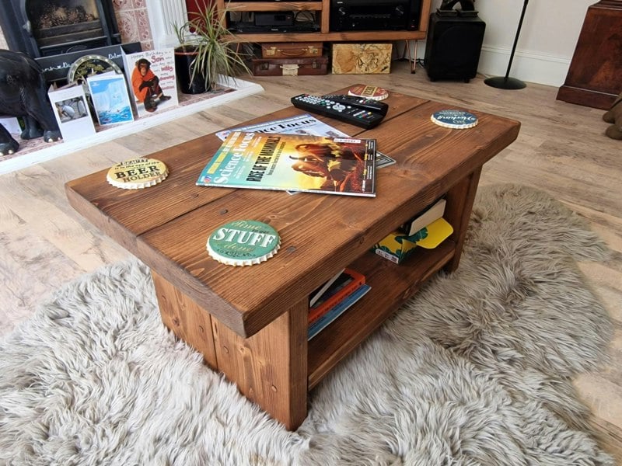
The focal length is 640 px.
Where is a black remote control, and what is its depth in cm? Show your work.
Pixel: (337, 110)
Edge pixels: (291, 99), (380, 121)
Span in the image = √((380 − 291)² + (121 − 99)²) = 92 px
Actual span ≈ 18.6 cm
Depth = focal length × actual span ÷ span in the image = 640 × 18.6 ÷ 92 = 129.4 cm
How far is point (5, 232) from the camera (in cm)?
158.9
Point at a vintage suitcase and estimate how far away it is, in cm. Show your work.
Pixel: (289, 66)
Edge pixels: (251, 67), (327, 65)
Span in the image = √((327 − 251)² + (67 − 65)²) = 76 px
Actual span ≈ 33.2 cm
Depth = focal length × actual span ÷ span in the image = 640 × 33.2 ÷ 76 = 279.6 cm
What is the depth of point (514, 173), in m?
1.878
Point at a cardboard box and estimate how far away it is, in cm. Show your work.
Pixel: (408, 244)
Edge pixels: (376, 253), (452, 227)
Span in the image = √((452 − 376)² + (253 − 227)²) = 80 px
Actual span ≈ 16.4 cm
Depth = focal length × actual span ÷ span in the image = 640 × 16.4 ÷ 80 = 131.2 cm
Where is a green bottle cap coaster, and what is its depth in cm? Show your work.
Pixel: (243, 242)
Edge pixels: (207, 245), (280, 240)
Span in the image = √((280 − 207)² + (245 − 240)²) = 73 px
Actual span ≈ 10.5 cm
Depth = focal length × actual span ÷ span in the image = 640 × 10.5 ÷ 73 = 92.1 cm
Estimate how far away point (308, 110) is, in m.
1.357
